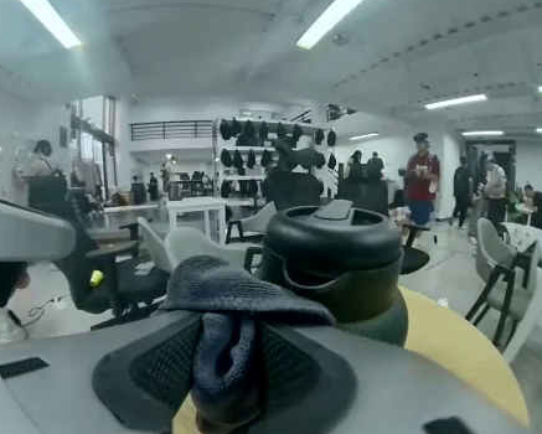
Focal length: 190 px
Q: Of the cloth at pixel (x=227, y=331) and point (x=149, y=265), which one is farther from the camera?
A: point (x=149, y=265)
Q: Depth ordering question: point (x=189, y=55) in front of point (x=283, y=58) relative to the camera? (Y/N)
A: Y
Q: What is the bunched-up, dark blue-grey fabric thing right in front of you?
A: It's a cloth, which looks like a small towel.
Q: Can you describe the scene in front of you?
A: I'm looking into a large, bright indoor room with white walls and long ceiling lights, where several people are standing or walking about. There are chairs and tables around the room, and a rack of dark items stands towards the back. Close to me are a bunched-up dark cloth and a dark container with a lid, by a round yellow surface.
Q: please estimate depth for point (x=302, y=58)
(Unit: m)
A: 2.60
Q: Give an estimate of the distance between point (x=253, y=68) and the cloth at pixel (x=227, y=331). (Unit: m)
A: 3.48
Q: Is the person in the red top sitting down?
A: No, they're standing.
